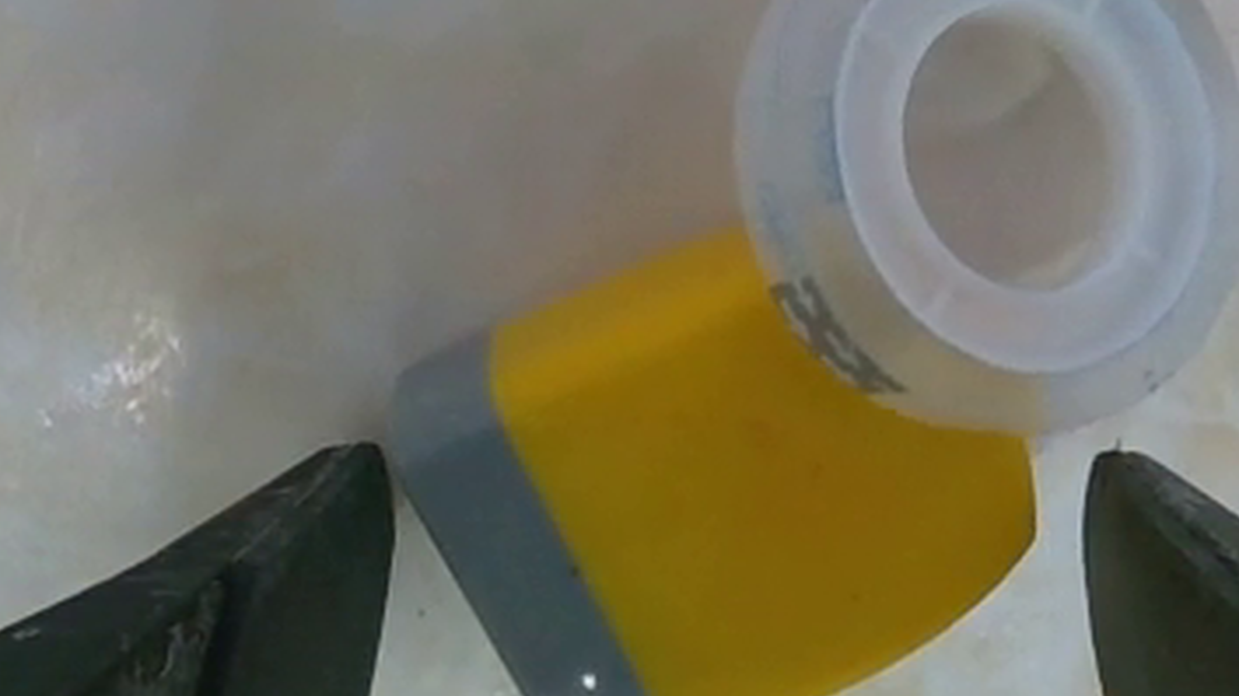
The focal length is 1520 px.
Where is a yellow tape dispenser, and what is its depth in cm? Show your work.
Location: (726, 512)
Edges: (618, 275), (828, 694)
Apparent size = √((828 − 618)² + (694 − 275)²) = 469 px
Real size ≈ 4.4 cm
Distance from the camera = focal length × real size ÷ apparent size = 1520 × 4.4 ÷ 469 = 14.3 cm
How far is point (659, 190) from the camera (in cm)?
14.7
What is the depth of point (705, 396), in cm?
13.1
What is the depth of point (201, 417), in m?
0.15
